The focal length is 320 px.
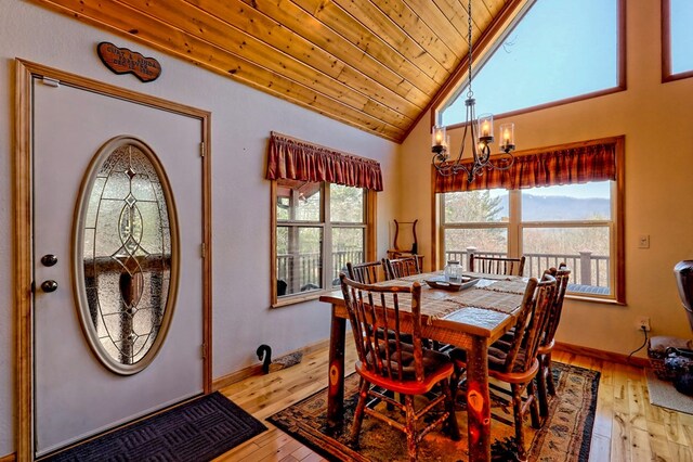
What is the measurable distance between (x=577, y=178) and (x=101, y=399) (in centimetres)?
437

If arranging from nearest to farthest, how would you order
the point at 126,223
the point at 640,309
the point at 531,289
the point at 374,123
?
1. the point at 531,289
2. the point at 126,223
3. the point at 640,309
4. the point at 374,123

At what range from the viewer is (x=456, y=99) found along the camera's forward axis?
13.6ft

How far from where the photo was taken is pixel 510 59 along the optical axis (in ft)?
12.2

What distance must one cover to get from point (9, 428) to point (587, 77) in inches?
206

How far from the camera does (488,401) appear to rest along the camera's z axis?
1527 mm

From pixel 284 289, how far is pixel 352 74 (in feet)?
7.49

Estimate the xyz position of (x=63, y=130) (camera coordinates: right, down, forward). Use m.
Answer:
(-1.64, -0.58, 1.85)

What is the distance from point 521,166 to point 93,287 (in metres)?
4.02

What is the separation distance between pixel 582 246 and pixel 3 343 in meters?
4.65

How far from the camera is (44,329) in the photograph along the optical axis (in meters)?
1.80

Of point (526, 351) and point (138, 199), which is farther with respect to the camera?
point (138, 199)

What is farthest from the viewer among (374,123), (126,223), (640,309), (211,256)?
(374,123)

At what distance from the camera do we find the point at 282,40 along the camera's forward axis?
2.62 meters

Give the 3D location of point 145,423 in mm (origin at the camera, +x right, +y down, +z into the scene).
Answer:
(-1312, 1255, 2084)

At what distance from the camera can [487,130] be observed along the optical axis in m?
2.12

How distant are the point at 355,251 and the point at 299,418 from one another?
227 centimetres

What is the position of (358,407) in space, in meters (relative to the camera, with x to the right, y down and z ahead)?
(0.07, 1.03, 1.86)

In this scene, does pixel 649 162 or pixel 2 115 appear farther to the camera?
pixel 649 162

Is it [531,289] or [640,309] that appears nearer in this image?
[531,289]

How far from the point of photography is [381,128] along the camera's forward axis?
4.17 metres

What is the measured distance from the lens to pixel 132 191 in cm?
215

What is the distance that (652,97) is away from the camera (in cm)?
293
